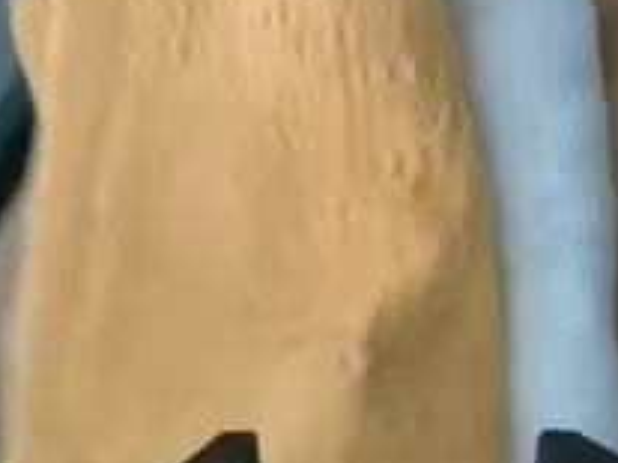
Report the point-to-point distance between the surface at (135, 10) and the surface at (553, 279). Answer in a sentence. The straight-line distance between the surface at (135, 10) and the surface at (553, 279) is 13.0 cm.
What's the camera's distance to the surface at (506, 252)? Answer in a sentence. The surface at (506, 252) appears at a camera distance of 19.3 cm.
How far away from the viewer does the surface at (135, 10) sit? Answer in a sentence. The surface at (135, 10) is at a depth of 25.2 cm.
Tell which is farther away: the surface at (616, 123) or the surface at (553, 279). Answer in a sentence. As for the surface at (616, 123) and the surface at (553, 279), the farther away is the surface at (616, 123).
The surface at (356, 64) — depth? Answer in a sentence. The camera is separated from the surface at (356, 64) by 20.6 cm.
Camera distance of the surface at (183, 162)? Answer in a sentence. In this image, the depth of the surface at (183, 162) is roughly 22.8 cm.
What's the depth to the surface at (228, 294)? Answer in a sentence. The distance from the camera to the surface at (228, 294) is 20.7 cm.
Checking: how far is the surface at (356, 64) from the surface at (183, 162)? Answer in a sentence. The real-world distance between the surface at (356, 64) and the surface at (183, 162) is approximately 4.9 cm.
